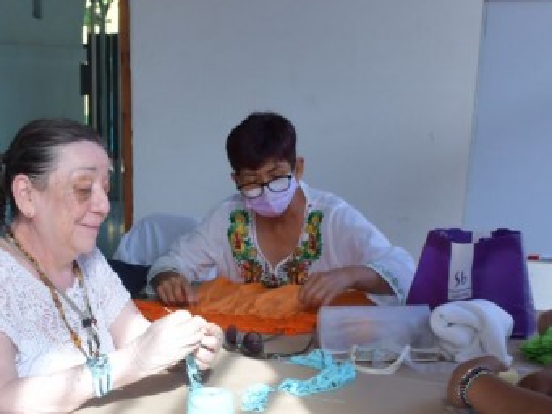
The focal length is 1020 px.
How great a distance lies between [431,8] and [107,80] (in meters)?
3.91

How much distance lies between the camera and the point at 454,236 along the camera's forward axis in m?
2.96

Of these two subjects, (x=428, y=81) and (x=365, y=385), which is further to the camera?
(x=428, y=81)

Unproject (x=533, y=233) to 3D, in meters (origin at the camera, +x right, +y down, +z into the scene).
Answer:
(1.16, 0.13, 4.78)

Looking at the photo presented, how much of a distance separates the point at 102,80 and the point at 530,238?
14.6ft

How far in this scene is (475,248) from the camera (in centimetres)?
293

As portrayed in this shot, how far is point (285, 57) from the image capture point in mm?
5223

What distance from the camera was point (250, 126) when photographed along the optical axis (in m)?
3.45

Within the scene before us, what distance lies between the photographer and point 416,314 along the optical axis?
2.80 m

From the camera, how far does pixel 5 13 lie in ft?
27.4

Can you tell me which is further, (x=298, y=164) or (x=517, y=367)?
(x=298, y=164)

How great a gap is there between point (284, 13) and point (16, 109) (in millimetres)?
3969

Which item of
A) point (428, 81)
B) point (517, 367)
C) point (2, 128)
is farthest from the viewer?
point (2, 128)

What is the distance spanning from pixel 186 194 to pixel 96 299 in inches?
119

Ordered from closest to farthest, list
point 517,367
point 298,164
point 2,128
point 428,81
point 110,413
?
point 110,413
point 517,367
point 298,164
point 428,81
point 2,128

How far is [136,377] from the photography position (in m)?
2.10

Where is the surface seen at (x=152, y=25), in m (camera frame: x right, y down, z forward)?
(-0.66, -0.97, 5.49)

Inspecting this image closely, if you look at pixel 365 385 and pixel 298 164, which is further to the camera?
pixel 298 164

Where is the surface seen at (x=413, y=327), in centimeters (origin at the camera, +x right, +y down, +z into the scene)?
(36, 32, 275)

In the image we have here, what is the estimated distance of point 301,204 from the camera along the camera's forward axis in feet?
12.0

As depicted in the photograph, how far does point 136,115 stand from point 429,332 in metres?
3.14

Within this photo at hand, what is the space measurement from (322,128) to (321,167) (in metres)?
0.19

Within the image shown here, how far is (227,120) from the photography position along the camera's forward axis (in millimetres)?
5360
